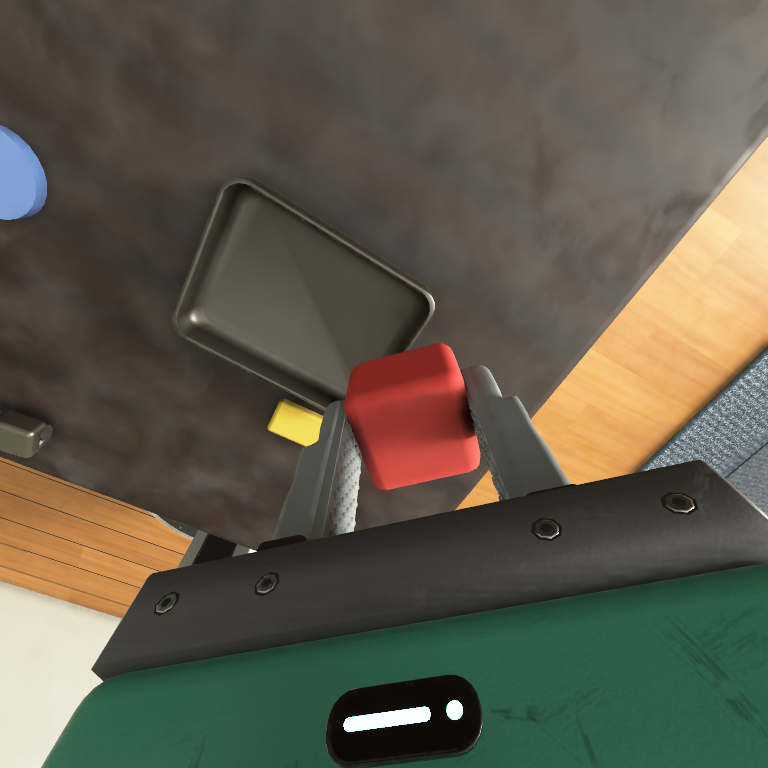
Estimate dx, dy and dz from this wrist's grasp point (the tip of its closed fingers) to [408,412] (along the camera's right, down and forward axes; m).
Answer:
(-0.002, 0.002, -0.022)

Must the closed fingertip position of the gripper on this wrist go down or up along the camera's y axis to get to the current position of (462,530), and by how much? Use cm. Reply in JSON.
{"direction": "down", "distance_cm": 1.8}

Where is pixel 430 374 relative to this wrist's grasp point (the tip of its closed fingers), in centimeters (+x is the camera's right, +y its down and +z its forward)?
(0.6, -1.2, -2.3)

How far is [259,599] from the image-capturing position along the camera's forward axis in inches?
2.78

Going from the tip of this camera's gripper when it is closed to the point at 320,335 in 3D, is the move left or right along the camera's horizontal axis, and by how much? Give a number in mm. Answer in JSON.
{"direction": "left", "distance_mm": 52}

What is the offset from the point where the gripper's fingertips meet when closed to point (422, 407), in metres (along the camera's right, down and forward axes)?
(0.003, 0.000, -0.023)

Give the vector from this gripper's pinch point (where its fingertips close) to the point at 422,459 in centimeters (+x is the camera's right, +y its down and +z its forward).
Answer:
(0.4, 2.0, -1.3)

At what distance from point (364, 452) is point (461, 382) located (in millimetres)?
45

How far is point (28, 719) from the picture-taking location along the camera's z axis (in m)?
1.363

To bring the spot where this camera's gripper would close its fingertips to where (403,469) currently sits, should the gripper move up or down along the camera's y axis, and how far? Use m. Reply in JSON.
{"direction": "down", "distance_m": 0.024}

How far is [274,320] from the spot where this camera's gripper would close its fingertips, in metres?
0.131

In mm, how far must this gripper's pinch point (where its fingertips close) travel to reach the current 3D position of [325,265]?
118

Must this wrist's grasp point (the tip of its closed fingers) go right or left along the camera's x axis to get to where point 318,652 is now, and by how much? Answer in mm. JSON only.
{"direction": "left", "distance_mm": 20}

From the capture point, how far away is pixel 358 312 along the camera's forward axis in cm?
25.2

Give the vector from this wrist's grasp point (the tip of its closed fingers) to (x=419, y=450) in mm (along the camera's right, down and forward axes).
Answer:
(3, 16, -15)

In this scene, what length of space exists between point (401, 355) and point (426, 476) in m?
0.049

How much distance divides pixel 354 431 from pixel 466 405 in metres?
0.042

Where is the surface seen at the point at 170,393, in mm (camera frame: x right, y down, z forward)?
(-151, 7, 284)

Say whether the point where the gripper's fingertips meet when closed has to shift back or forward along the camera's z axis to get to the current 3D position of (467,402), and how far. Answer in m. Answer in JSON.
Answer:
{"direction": "back", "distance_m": 0.020}

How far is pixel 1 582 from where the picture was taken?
162.1 cm
